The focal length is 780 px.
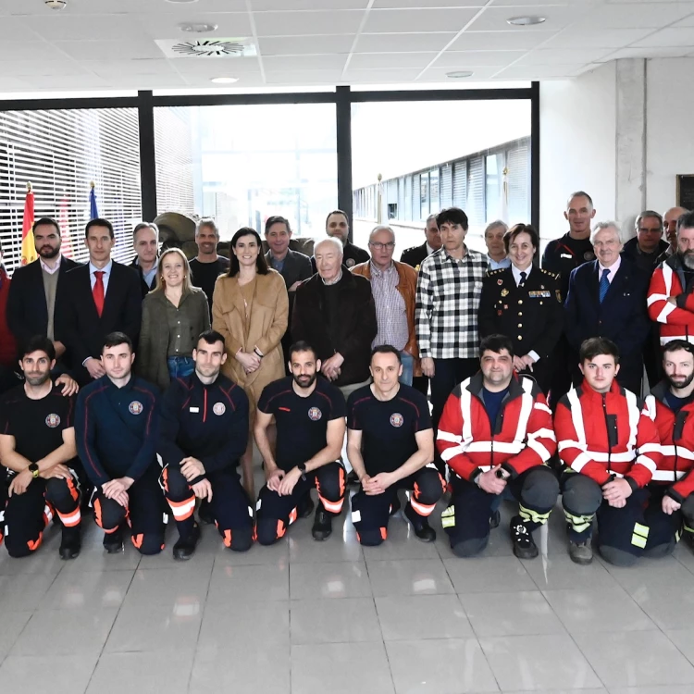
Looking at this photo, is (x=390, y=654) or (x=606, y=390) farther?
(x=606, y=390)

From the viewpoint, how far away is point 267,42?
5496 millimetres

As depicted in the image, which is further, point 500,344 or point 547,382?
point 547,382

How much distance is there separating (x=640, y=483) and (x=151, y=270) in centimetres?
312

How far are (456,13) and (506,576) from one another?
3388mm

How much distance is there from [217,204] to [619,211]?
3.82m

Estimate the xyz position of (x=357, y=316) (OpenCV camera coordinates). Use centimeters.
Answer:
(6, -17, 439)

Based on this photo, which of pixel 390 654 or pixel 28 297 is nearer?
pixel 390 654

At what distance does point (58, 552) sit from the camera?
372 centimetres

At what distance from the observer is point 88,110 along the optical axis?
7.74 m

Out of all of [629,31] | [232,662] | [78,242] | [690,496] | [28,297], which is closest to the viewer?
[232,662]

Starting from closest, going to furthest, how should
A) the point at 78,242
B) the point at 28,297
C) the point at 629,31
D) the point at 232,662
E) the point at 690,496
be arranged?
the point at 232,662
the point at 690,496
the point at 28,297
the point at 629,31
the point at 78,242

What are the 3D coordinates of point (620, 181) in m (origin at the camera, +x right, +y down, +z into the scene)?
(2.29, -1.38, 6.51)

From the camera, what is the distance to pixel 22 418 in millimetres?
3916

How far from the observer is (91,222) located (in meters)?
4.50

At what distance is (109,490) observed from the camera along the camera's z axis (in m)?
3.74

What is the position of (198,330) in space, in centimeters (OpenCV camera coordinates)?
(-82, -9, 432)

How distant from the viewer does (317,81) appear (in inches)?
279

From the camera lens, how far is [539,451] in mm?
3766

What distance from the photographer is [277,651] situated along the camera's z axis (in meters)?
2.78

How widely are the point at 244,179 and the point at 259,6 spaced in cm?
328

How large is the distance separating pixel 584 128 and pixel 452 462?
435 centimetres

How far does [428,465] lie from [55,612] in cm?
188
